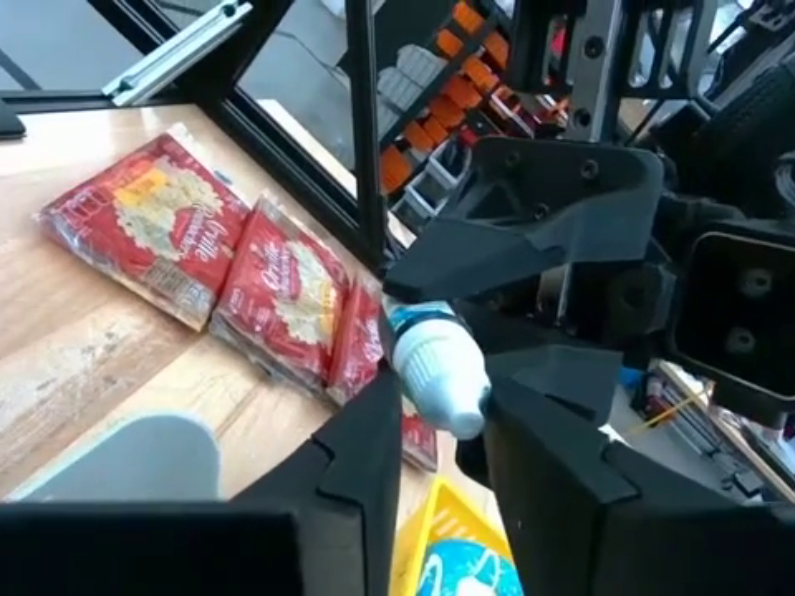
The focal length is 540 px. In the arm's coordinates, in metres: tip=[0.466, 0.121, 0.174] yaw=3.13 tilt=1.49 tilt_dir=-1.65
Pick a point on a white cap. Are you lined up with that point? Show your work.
White cap: at (439, 368)
Going straight down, the gripper lands at: (440, 391)
Offset right in the image ≈ -0.009 m
Offset up in the image ≈ -0.010 m (measured parallel to the ground, though from here the point appears above the landing spot)
Image right, in the arm's axes = (cos(yaw), sin(yaw)) = (cos(3.13), sin(3.13)) = (-1.000, 0.012)
Image up, in the arm's axes = (-sin(yaw), cos(yaw)) = (-0.012, -1.000)
Move = offset right × image right + offset up × image up = -0.009 × (-1.000, 0.012) + (-0.010) × (-0.012, -1.000) = (0.009, 0.010) m
Goal = tip + move = (0.466, 0.121) + (0.009, 0.010) = (0.475, 0.131) m
Distance to move = √(0.009² + 0.010²) = 0.013 m
Lined up (within 0.02 m)? 0.013 < 0.02, so yes
